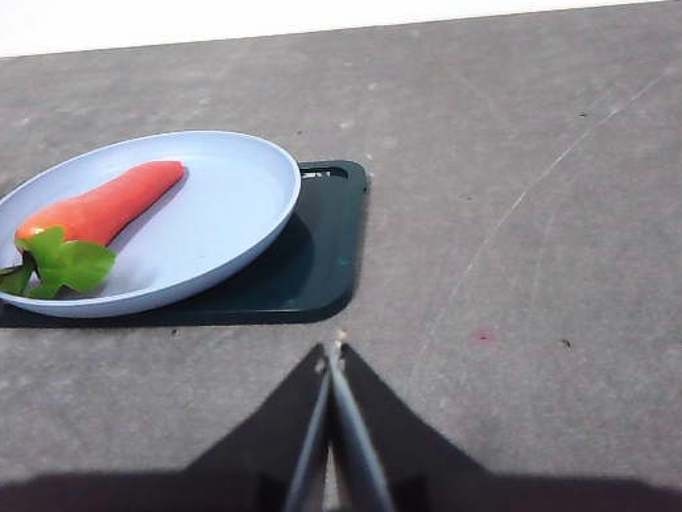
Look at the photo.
**What's the camera's distance to the point at (58, 331) in centimeters? Roughly is fine. Don't use digits.**
thirty-three centimetres

**I need the actual distance from the point at (552, 44) to the point at (133, 235), not the on-screen one. Answer in centimeters. Roughly is fine. Don't use digits.**
forty-six centimetres

**Which is more close to camera, the point at (346, 40) or the point at (133, 235)?**
the point at (133, 235)

**The point at (252, 284) and the point at (63, 437): which of them is farther from the lens?**
the point at (252, 284)

**Give me the depth of the point at (189, 65). Answer in centimeters. Roughly is fine. Don't use digits.**
sixty-eight centimetres

